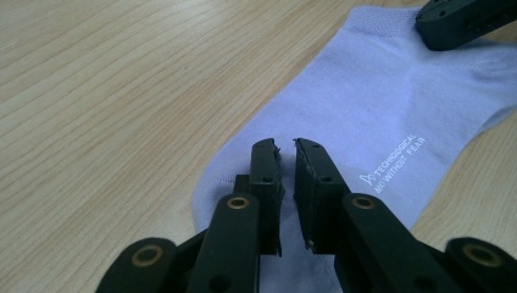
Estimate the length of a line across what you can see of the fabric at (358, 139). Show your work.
Real size ≈ 7.8 cm
Edges: (295, 79), (426, 204)
Apparent size = √((426 − 295)² + (204 − 79)²) = 181 px
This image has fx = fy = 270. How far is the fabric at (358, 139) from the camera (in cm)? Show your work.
Distance = focal length × real size ÷ apparent size = 270 × 7.8 ÷ 181 = 11.6 cm
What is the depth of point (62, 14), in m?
0.161
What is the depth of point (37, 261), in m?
0.106
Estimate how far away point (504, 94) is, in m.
0.126
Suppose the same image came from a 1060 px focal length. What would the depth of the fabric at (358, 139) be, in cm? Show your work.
Distance = focal length × real size ÷ apparent size = 1060 × 7.8 ÷ 181 = 45.7 cm
